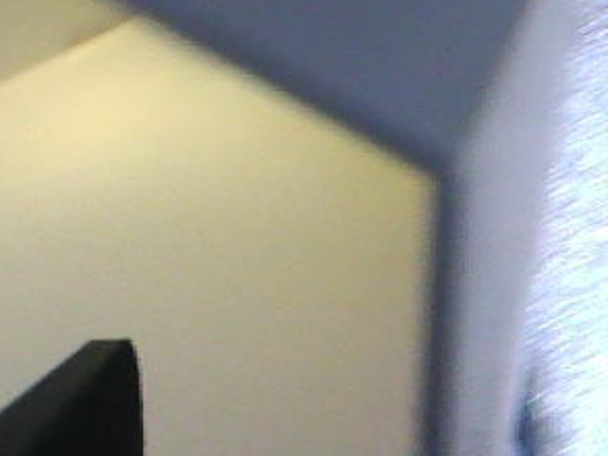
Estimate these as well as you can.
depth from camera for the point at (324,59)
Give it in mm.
It's about 89mm away.
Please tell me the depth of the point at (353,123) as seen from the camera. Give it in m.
Roughly 0.082m.
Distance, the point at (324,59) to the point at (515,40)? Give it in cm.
Looks like 2.6cm.
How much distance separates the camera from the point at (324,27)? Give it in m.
0.095m, roughly.
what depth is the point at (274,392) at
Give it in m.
Somewhere near 0.327m.
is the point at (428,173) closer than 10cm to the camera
yes
